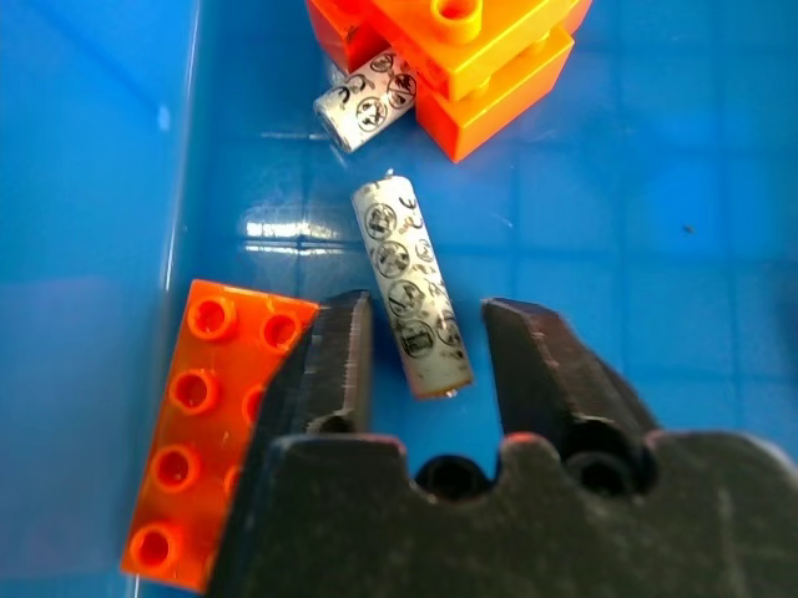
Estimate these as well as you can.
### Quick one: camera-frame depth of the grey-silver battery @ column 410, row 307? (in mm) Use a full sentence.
The depth of the grey-silver battery @ column 410, row 307 is 106 millimeters.

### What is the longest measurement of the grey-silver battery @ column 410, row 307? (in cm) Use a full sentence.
In the real world, the longest dimension of the grey-silver battery @ column 410, row 307 is about 4.9 centimeters.

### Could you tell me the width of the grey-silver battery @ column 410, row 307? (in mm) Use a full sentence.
The width of the grey-silver battery @ column 410, row 307 is 14 millimeters.

